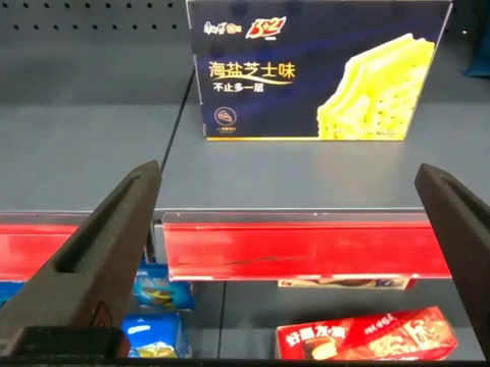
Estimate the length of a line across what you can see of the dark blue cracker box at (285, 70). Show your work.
Actual size ≈ 17.0 cm
Edge pixels: (195, 70), (429, 70)
Size in pixels = 429 - 195 = 234 px
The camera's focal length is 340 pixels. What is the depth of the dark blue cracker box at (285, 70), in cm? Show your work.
Distance from the camera = focal length · actual size / size in pixels = 340 · 17.0 / 234 = 24.7 cm
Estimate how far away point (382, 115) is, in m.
0.270
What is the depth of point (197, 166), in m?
0.258
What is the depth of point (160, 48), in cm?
41.2
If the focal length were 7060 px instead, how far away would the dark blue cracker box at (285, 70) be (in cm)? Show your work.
Distance from the camera = focal length · actual size / size in pixels = 7060 · 17.0 / 234 = 512.9 cm
